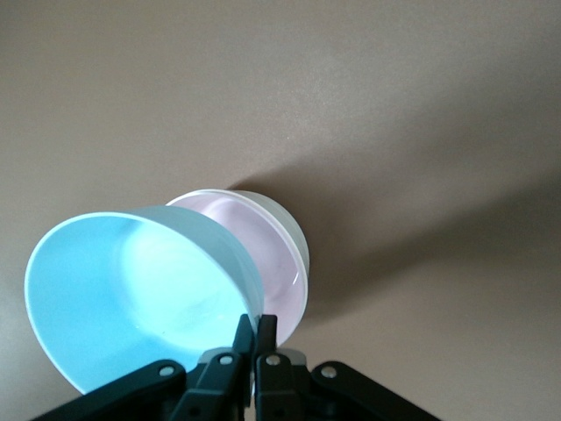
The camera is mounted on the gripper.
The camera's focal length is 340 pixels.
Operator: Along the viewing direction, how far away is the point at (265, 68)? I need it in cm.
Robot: The range from the camera to the point at (265, 68) is 22.9 cm.
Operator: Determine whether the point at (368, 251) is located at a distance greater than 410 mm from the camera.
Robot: nope
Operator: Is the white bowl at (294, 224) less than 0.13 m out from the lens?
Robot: nope
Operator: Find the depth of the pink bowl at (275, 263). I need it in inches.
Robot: From the lens, the pink bowl at (275, 263) is about 10.0 in away.
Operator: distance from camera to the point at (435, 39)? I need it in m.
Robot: The distance between the lens and the point at (435, 39) is 0.191 m.
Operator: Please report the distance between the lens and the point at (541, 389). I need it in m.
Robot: The distance from the camera to the point at (541, 389) is 0.224 m.
